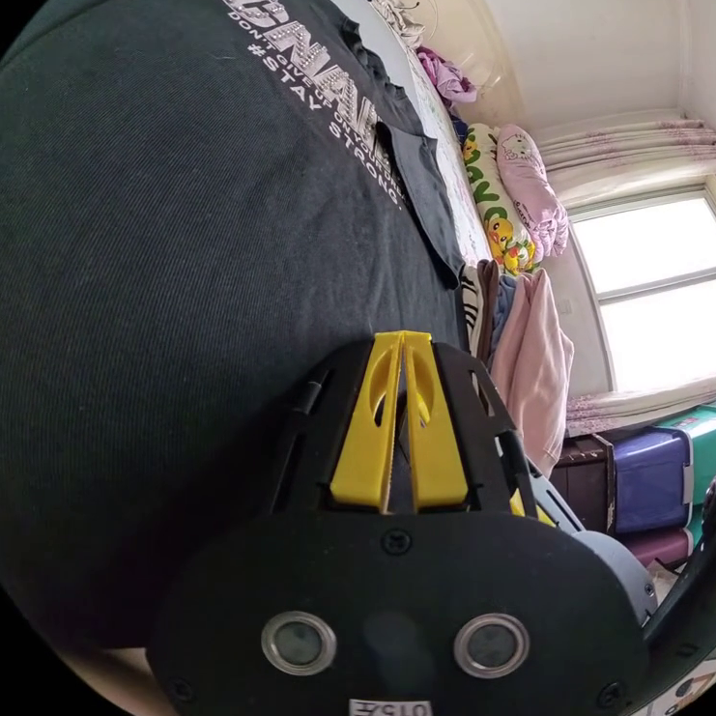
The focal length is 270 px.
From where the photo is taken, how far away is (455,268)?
15.86 inches

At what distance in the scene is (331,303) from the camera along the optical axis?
0.529ft

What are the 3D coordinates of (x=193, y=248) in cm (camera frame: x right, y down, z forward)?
(-6.9, -4.2, 9.6)

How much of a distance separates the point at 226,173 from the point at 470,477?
16.1cm

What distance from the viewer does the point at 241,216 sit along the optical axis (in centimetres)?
11.5

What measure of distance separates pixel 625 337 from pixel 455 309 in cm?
196.1

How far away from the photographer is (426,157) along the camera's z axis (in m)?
0.403

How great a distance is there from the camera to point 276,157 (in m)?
0.135

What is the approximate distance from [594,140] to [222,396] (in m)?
2.834

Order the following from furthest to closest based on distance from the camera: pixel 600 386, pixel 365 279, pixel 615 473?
1. pixel 600 386
2. pixel 615 473
3. pixel 365 279

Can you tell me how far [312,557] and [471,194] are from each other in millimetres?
1463

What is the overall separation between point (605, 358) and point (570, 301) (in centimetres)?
45.0

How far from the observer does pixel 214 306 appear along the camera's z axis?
10.2 centimetres

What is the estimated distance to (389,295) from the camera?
219mm

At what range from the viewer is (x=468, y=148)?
126.1 cm

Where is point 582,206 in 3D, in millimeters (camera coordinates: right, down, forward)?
(1820, -1231, 1490)

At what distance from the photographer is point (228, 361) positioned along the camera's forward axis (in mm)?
105

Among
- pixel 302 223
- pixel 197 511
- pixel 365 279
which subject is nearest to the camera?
pixel 197 511

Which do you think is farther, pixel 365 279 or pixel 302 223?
pixel 365 279

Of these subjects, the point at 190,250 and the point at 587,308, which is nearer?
the point at 190,250

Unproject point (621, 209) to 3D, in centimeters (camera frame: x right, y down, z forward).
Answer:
(215.6, -120.0, 130.2)

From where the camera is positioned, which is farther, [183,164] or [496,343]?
[496,343]
